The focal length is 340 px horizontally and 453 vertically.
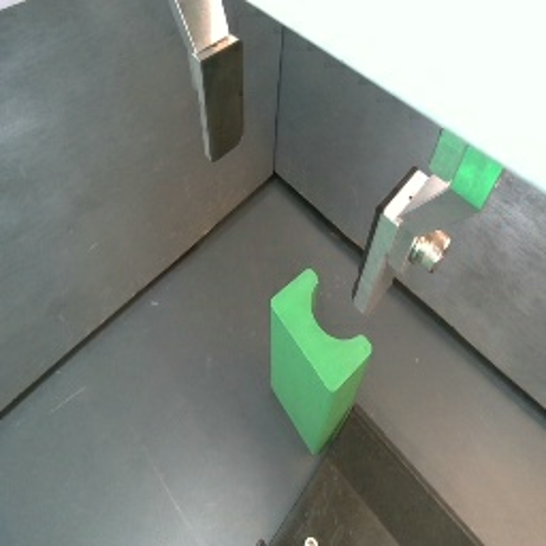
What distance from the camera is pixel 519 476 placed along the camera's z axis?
10.24 inches

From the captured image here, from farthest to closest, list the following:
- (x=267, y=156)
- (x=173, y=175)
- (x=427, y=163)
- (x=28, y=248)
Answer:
(x=267, y=156)
(x=173, y=175)
(x=427, y=163)
(x=28, y=248)

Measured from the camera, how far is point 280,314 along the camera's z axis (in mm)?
210

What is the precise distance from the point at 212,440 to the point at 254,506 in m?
0.052

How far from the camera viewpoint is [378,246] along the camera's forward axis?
120 millimetres

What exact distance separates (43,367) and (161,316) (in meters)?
0.104

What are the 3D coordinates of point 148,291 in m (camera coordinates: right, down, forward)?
(-0.121, 0.012, 0.341)

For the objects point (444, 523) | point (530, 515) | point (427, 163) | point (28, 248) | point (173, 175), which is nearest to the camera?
point (444, 523)

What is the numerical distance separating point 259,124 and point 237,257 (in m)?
0.125

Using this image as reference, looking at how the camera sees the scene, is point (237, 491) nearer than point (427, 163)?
Yes

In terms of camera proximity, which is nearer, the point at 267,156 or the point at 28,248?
the point at 28,248

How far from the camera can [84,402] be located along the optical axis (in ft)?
0.947

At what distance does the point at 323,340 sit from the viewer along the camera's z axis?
0.662ft

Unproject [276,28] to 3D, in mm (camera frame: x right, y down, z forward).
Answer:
(12, -223, 399)

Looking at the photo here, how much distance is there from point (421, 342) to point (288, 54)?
0.284 m

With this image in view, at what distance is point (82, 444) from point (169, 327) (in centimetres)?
10.2

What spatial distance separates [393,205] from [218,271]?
25.7cm

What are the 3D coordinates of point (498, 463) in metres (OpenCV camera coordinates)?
(0.185, 0.113, 0.264)

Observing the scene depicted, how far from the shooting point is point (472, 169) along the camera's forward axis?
0.288 ft

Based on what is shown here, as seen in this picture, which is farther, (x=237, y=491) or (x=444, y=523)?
(x=237, y=491)

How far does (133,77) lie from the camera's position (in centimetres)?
31.9

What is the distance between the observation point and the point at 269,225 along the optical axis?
0.381 meters

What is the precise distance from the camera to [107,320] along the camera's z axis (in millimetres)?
325
